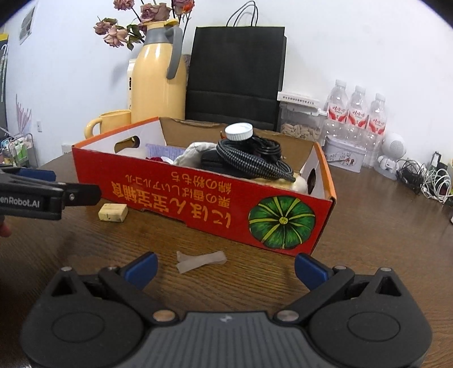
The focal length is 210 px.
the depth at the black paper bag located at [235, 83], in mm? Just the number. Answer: 481
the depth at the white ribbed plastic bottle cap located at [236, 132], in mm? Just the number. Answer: 214
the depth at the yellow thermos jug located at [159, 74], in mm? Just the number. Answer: 388
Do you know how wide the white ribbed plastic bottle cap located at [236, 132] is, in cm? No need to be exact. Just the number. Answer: 3
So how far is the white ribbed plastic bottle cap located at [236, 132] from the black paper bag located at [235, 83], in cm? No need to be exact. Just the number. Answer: 36
